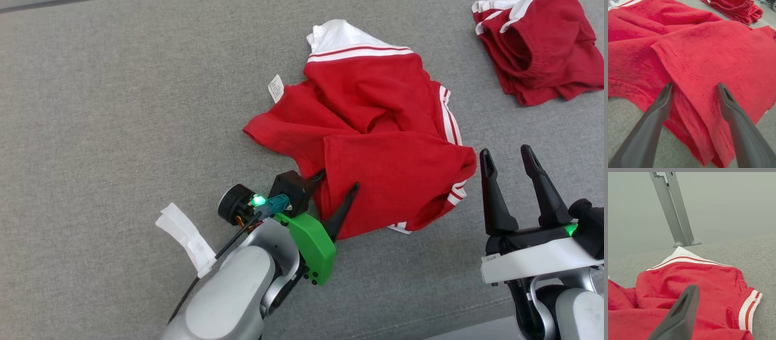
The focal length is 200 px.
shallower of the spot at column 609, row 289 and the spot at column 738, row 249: The spot at column 609, row 289.
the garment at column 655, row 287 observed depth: 29cm.
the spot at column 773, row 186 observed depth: 61cm.
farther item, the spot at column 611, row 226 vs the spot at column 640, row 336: The spot at column 611, row 226.
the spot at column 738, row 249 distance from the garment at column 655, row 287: 18cm.
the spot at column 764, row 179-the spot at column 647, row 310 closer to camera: The spot at column 647, row 310.
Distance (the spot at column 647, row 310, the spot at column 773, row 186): 58cm.
